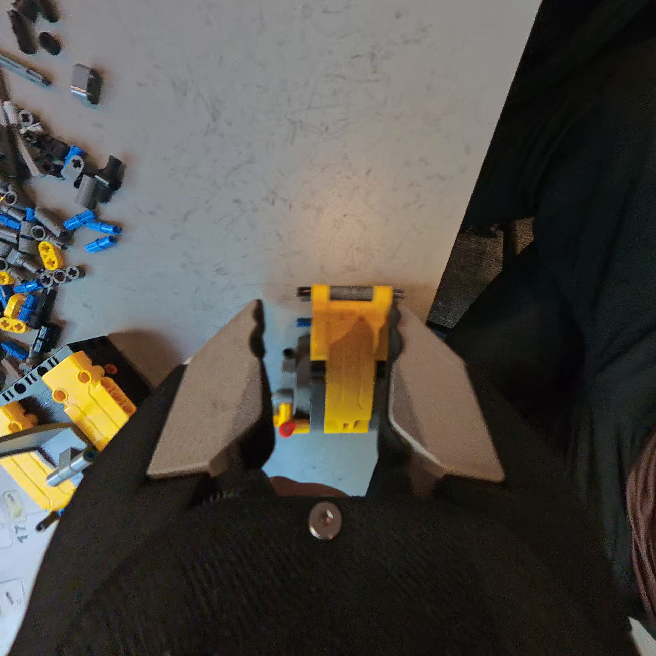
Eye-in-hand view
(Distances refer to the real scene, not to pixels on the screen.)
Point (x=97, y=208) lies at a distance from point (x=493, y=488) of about 212 mm.
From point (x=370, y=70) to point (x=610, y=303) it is 300 mm.
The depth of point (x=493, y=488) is 58 mm.
